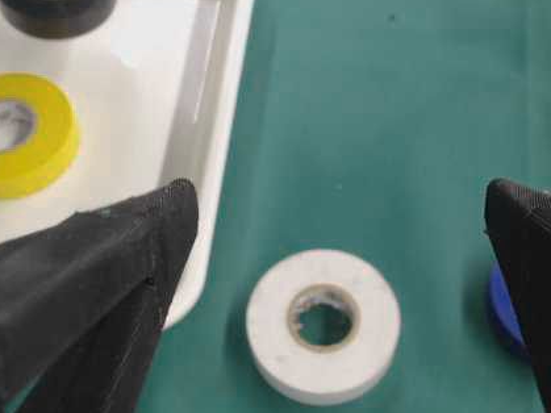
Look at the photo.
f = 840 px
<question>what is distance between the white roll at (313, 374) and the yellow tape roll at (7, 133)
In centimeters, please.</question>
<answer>Approximately 22.5 cm</answer>
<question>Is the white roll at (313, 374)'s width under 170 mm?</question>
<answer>Yes</answer>
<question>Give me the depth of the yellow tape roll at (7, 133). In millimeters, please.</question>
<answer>Approximately 475 mm</answer>
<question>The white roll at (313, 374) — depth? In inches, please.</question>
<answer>Approximately 15.7 in</answer>
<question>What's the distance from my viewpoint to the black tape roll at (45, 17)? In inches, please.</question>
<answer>Approximately 18.0 in</answer>
